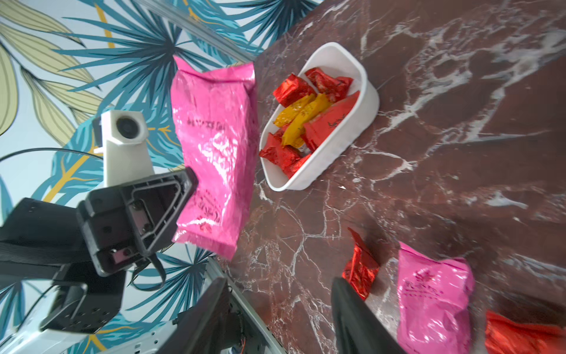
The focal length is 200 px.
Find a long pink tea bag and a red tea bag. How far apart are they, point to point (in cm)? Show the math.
Long pink tea bag: pixel (213, 97), depth ≈ 11.9 cm
Red tea bag: pixel (295, 87), depth ≈ 36.7 cm
Difference in the image plane ≈ 12.8 cm
Depth difference = 36.7 − 11.9 = 24.8 cm
Distance = √(difference in the image plane² + depth difference²) = √(12.8² + 24.8²) = 27.9 cm
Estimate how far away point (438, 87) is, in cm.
25.2
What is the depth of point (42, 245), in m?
0.188
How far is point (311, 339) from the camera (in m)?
0.333
